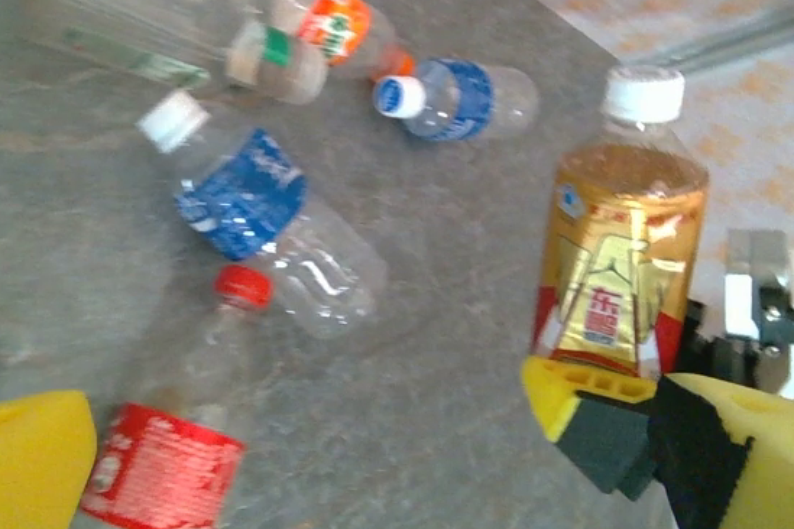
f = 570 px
From the camera's view, to reach the white cap near (644, 94), which way must the white-capped bottle near (457, 99) travel horizontally? Answer in JSON.
=> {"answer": "right"}
Horizontal position check: is the orange juice bottle near (631, 188) right or left of the white-capped bottle near (457, 99) in the image? Answer in JSON.
=> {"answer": "right"}
To end up at the white-capped bottle near (457, 99), does the orange juice bottle near (631, 188) have to move farther from the camera or closer to it? Answer in JSON.
=> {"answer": "farther"}
Is advancing the gripper 30 centimetres too little to take its fingertips up to the white cap near (644, 94)? Answer in JSON.
=> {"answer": false}
